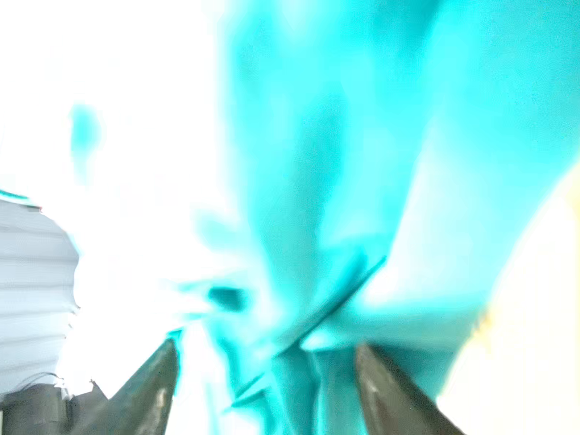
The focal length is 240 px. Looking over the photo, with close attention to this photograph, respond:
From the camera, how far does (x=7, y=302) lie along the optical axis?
0.46 meters

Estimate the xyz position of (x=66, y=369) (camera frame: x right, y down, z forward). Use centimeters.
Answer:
(-50.5, 32.0, 51.8)

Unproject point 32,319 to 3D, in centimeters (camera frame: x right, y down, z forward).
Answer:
(-56.4, 21.0, 49.5)

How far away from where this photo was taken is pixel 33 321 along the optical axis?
1.628 ft

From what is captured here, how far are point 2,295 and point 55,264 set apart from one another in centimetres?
9.5

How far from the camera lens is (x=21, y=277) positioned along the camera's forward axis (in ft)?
1.55

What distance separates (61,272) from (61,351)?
0.588ft

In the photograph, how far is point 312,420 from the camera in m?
0.08

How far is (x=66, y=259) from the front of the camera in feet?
1.74

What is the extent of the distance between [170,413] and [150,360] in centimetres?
2.5

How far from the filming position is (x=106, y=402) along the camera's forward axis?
61 mm

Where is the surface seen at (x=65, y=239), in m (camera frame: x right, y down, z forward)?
(-0.519, 0.048, 0.526)

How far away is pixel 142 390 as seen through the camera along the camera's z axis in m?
0.07

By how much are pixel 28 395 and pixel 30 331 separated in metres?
0.28

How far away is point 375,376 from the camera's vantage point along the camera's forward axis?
0.273 ft

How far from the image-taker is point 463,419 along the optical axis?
0.10 metres
